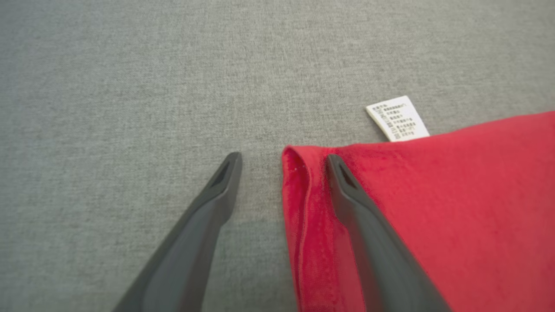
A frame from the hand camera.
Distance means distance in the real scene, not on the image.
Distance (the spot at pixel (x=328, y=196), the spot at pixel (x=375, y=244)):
3 cm
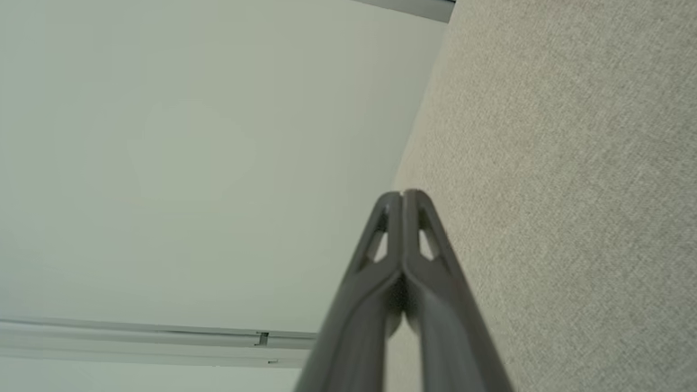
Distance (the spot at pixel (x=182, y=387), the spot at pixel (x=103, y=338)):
24 cm
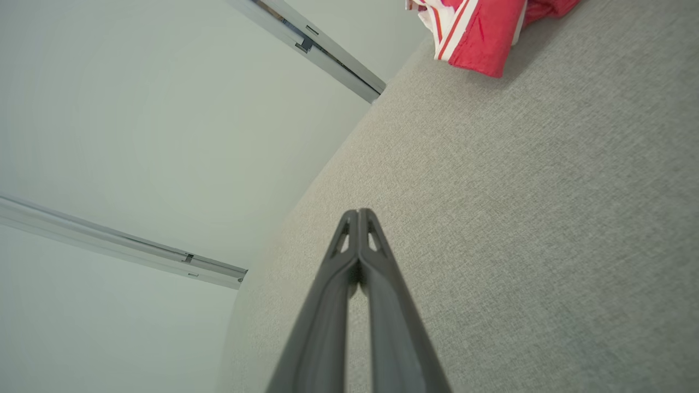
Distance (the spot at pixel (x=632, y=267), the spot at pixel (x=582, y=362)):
5 cm
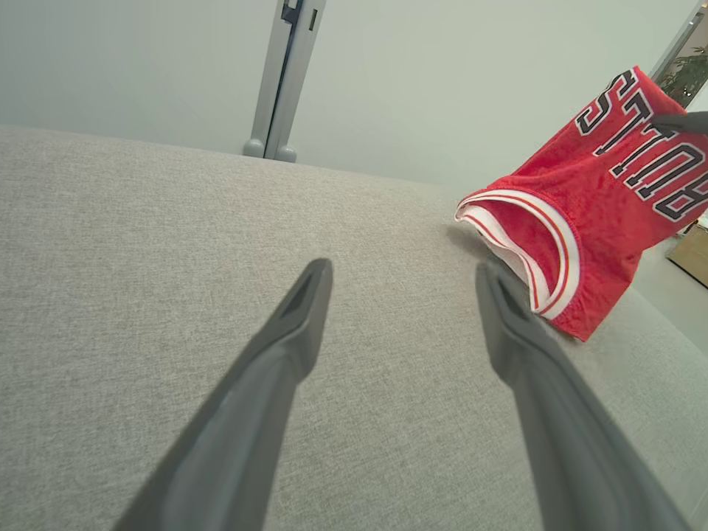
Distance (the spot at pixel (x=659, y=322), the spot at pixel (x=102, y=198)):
65 cm
